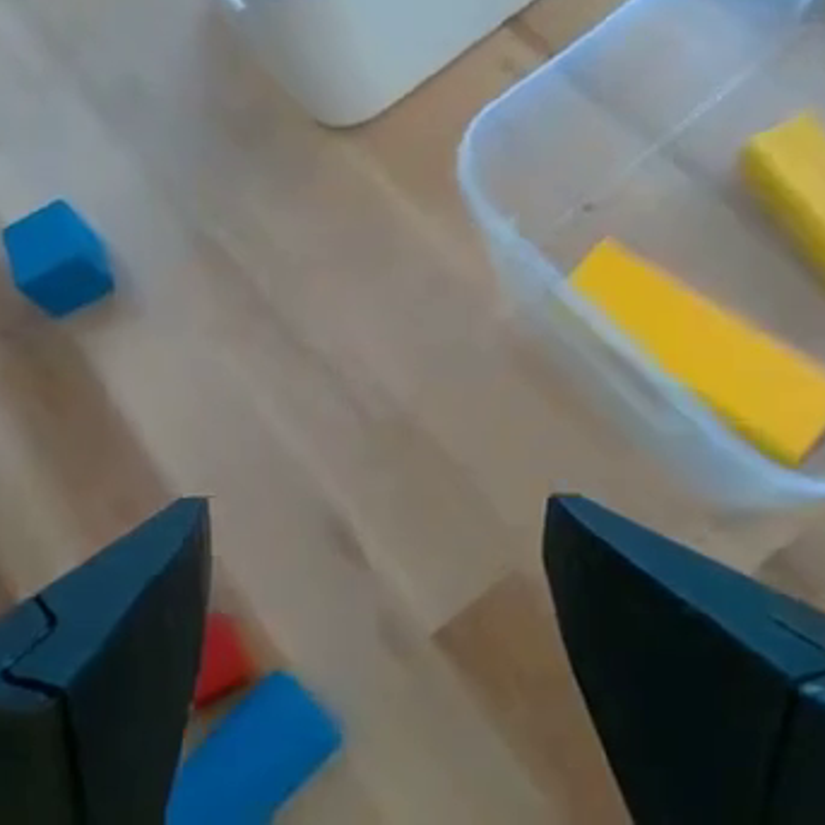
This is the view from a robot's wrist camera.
Operator: Is the gripper's right side, from the camera's view, the side facing the yellow bar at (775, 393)? Format: JSON
Robot: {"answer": "yes"}
Operator: Would a rightward swipe starting at the red block at (227, 660), as seen by the camera, head toward the yellow bar? Format: JSON
Robot: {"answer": "yes"}
Operator: Which way, right or left in the camera view, would the blue block at (61, 263) need to slide to close the horizontal gap with the red block at (227, 660)? Format: JSON
Robot: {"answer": "right"}
Operator: If this photo were flipped upside down, would the blue block at (61, 263) appear below the yellow bar? Format: JSON
Robot: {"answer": "yes"}
